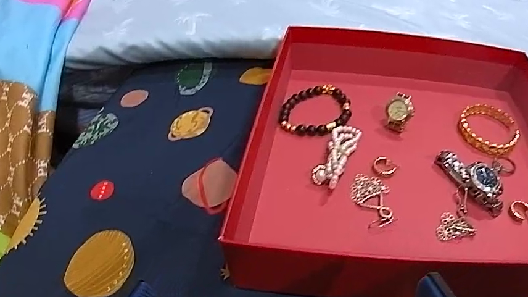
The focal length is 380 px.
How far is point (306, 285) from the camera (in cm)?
19.3
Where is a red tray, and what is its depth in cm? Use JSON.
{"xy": [290, 214], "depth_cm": 24.4}
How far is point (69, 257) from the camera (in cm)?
22.5
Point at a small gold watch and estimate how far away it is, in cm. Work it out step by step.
Pixel: (400, 108)
Edge pixels: (388, 128), (409, 95)
Span in pixels = sqrt((409 - 388)**2 + (128 - 95)**2) = 39 px
Physical span ~ 3.1 cm
Depth = focal length * physical span / span in pixels = 380 * 3.1 / 39 = 30.2 cm
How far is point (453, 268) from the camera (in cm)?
16.3
